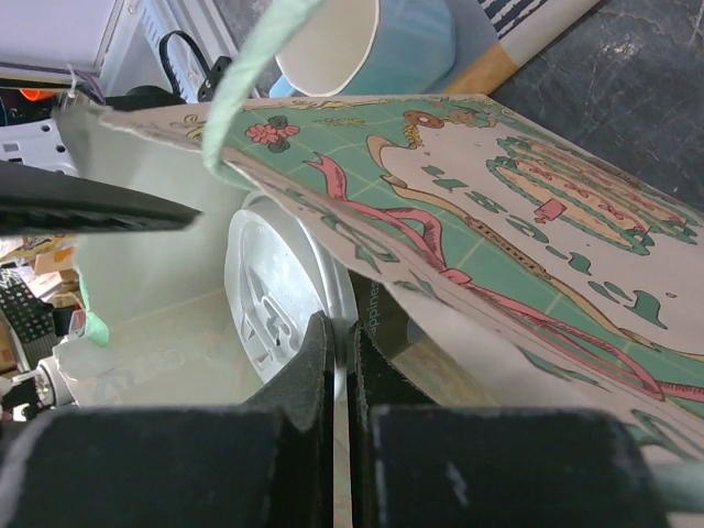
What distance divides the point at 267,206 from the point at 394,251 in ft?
0.223

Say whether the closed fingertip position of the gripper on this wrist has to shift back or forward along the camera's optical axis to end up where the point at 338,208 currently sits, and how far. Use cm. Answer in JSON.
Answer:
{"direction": "back", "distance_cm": 3.4}

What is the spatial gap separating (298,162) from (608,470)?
116 mm

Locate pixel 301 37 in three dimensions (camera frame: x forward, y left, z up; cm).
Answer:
(26.8, 3.0, 14.2)

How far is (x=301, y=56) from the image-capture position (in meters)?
0.267

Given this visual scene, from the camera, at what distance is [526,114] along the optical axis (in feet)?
0.935

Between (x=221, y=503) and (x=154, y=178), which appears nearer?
(x=221, y=503)

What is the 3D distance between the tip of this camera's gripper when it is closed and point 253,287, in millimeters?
50

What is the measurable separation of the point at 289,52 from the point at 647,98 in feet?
0.694

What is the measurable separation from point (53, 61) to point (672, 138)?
75.6 cm

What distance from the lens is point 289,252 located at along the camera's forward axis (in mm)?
144

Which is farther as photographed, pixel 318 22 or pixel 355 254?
pixel 318 22

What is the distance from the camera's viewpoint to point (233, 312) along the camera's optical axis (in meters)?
0.196

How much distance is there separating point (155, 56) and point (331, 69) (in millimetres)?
394

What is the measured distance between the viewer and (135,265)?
182 mm

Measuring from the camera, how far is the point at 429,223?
12.6cm

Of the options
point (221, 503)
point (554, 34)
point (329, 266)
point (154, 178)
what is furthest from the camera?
point (554, 34)

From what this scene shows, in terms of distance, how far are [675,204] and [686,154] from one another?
29mm

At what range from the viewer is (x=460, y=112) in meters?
0.229

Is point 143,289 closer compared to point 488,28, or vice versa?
point 143,289

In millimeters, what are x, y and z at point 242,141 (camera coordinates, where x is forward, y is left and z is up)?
(132, 33, 38)

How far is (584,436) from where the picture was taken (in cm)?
3.3

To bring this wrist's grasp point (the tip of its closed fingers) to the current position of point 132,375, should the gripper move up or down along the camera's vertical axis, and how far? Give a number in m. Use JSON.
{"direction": "down", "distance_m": 0.026}

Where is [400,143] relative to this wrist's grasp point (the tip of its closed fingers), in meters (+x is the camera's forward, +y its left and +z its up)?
(0.021, -0.022, 0.069)

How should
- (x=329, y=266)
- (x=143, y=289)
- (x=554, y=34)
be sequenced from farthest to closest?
(x=554, y=34) → (x=143, y=289) → (x=329, y=266)

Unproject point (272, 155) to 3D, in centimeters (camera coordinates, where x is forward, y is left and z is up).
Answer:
(13.0, 2.3, 3.3)

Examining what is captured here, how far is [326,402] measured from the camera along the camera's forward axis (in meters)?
0.080
